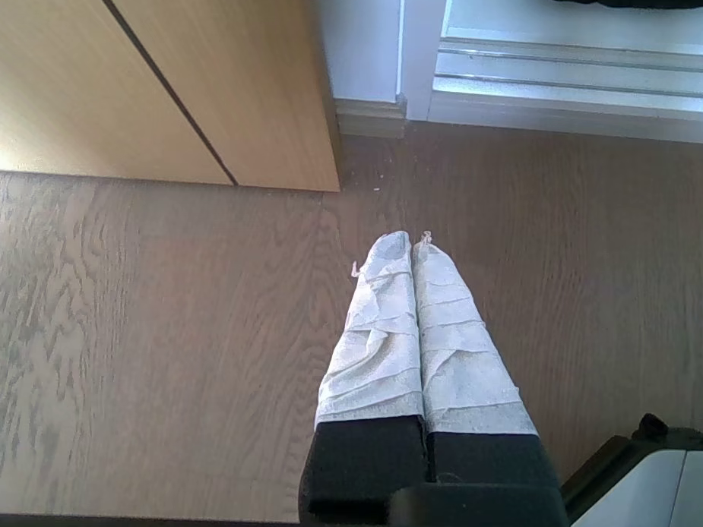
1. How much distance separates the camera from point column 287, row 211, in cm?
73.2 centimetres.
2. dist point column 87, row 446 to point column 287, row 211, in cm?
42.1 centimetres.
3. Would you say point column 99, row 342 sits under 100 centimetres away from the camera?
Yes.
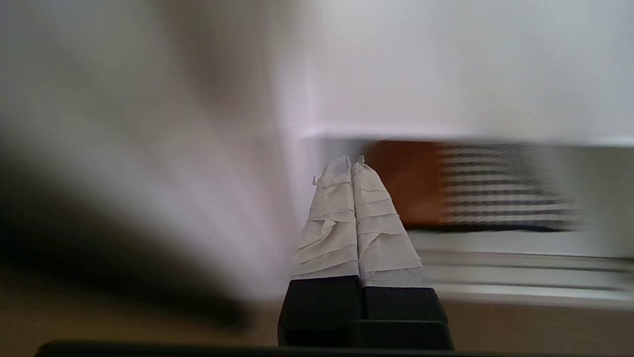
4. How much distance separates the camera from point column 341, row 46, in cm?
39.2 centimetres.
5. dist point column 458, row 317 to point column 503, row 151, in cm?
39.2 centimetres.
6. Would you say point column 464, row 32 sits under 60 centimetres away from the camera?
Yes.
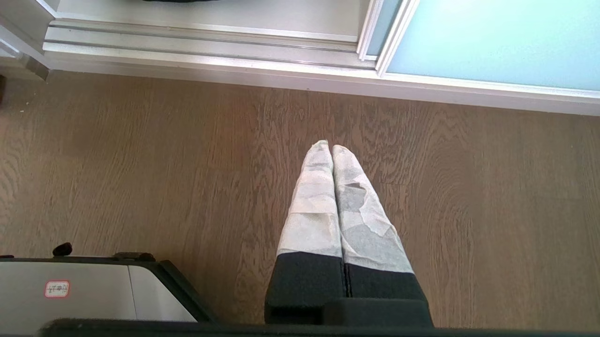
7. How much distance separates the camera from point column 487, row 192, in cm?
69.9 centimetres.
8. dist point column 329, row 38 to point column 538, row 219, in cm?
64.2 centimetres.
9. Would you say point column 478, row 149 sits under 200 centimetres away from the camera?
Yes.
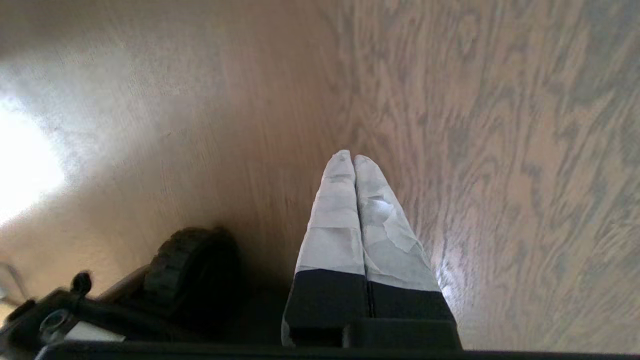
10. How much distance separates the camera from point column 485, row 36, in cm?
24.1 centimetres.
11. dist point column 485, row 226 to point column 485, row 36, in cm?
18.5 centimetres.
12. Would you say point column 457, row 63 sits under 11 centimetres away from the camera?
No.
